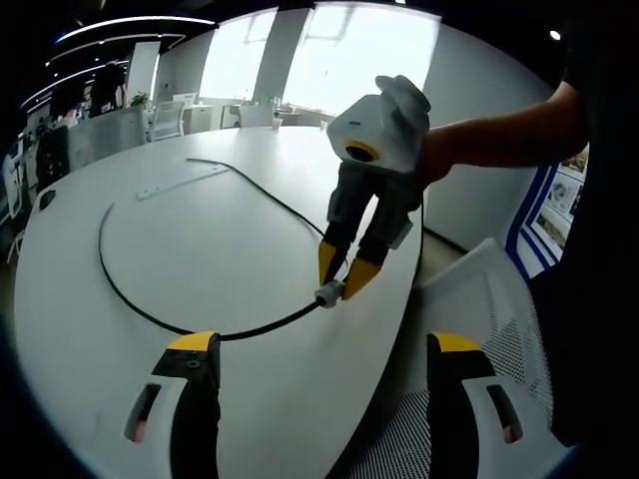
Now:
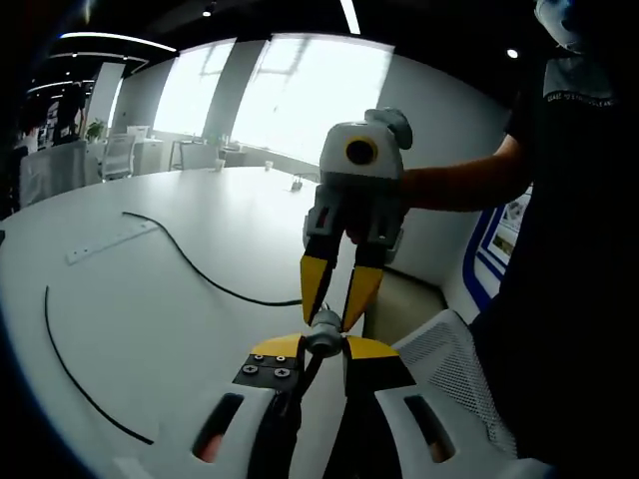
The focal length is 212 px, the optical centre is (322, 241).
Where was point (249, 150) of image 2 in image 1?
[302, 112]
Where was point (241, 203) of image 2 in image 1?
[303, 153]
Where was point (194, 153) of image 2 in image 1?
[250, 112]
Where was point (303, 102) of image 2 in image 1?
[354, 66]
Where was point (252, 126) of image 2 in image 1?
[303, 89]
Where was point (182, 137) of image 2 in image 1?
[231, 101]
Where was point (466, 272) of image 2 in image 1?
[509, 247]
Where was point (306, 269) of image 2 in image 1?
moved
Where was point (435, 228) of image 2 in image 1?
[484, 198]
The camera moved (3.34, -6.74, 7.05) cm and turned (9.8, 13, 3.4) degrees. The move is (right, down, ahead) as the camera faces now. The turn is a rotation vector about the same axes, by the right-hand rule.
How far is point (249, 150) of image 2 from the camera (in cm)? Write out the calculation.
In image 1: (302, 112)
Lens distortion: too large to triangulate
Depth ≈ 264.7 cm
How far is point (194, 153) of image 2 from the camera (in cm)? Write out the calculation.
In image 1: (250, 112)
Lens distortion: too large to triangulate
Depth ≈ 121.5 cm
